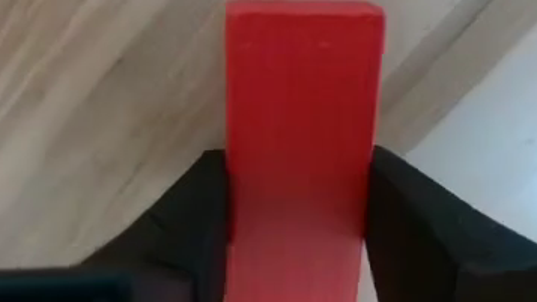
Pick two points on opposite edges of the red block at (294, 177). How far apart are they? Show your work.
True size ≈ 2.6 cm
Edge pixels: (230, 177), (366, 177)
Size in the image = 366 - 230 = 136 px
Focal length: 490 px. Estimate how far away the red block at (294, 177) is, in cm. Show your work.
Distance from the camera = focal length · true size / size in the image = 490 · 2.6 / 136 = 9.4 cm
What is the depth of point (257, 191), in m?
0.095
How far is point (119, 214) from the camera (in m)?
0.116
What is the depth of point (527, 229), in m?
0.120
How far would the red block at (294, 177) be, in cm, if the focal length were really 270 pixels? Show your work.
Distance from the camera = focal length · true size / size in the image = 270 · 2.6 / 136 = 5.2 cm
